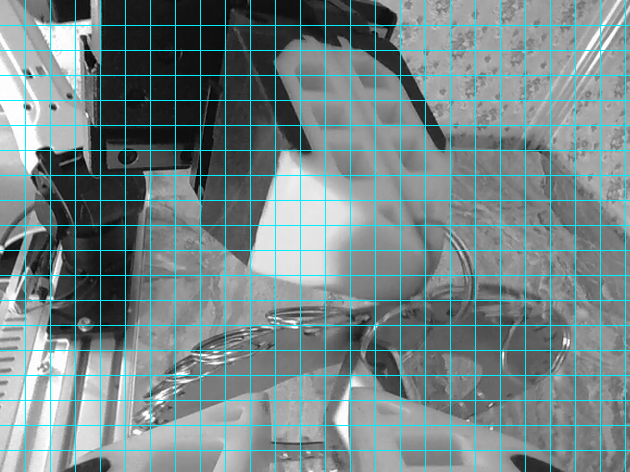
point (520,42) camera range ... 74.2 cm
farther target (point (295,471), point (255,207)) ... point (295,471)
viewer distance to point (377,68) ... 11.6 cm
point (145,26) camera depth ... 10.5 cm
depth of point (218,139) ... 11.3 cm
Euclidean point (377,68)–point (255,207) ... 5.1 cm
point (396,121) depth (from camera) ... 11.4 cm
